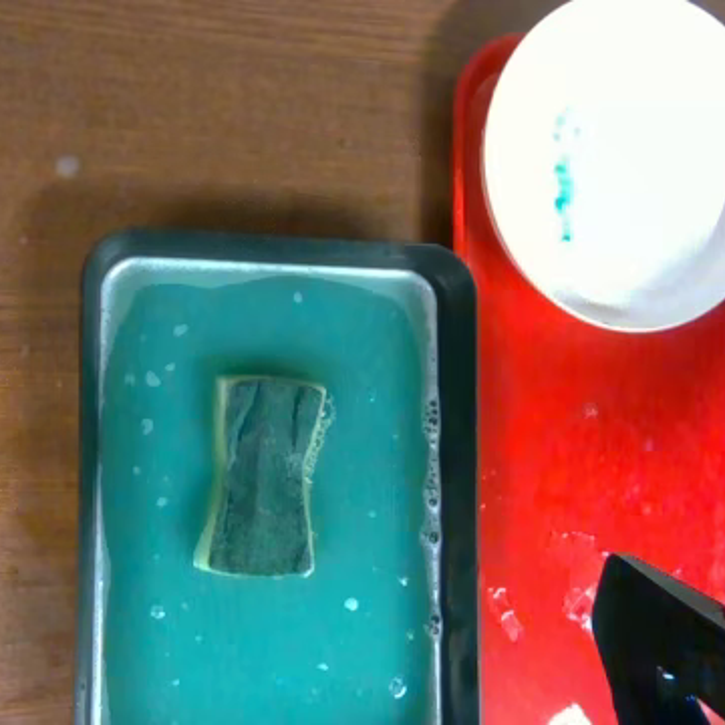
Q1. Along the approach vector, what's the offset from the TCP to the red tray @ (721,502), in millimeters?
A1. Around 243 mm

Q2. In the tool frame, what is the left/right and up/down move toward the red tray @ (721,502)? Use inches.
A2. Right: 10.5 in and down: 6.8 in

